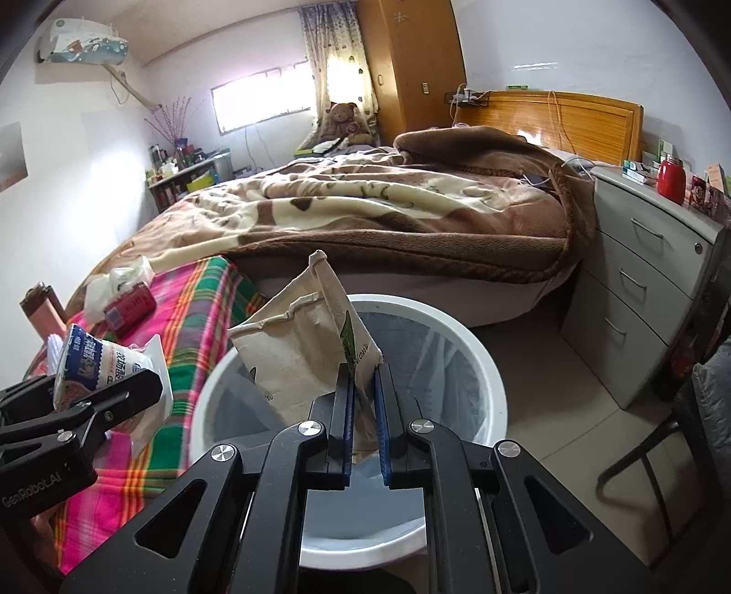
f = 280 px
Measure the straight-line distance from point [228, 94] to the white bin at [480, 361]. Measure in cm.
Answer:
291.0 centimetres
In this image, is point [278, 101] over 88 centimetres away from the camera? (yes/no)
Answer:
yes
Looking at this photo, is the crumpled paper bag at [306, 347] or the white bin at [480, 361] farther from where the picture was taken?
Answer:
the white bin
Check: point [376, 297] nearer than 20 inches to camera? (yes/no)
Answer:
yes
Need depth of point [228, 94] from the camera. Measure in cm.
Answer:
187.4 centimetres
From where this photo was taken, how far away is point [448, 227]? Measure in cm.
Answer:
56.8 centimetres
